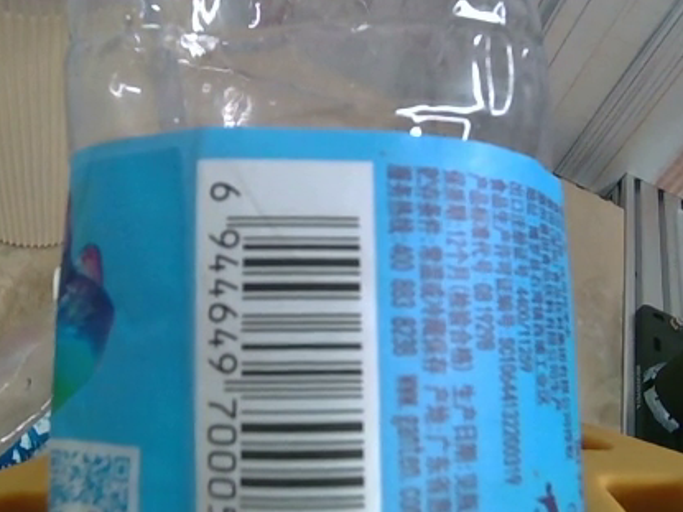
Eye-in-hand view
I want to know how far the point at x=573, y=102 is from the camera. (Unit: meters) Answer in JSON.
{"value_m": 0.718}
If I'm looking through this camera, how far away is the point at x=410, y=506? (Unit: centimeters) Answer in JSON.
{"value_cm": 5.2}
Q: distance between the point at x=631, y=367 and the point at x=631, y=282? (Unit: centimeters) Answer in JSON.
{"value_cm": 11.1}
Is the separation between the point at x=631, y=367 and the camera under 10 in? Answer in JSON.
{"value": false}
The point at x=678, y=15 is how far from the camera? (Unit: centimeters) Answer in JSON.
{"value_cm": 62.3}
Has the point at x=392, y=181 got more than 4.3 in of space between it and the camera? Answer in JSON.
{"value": false}
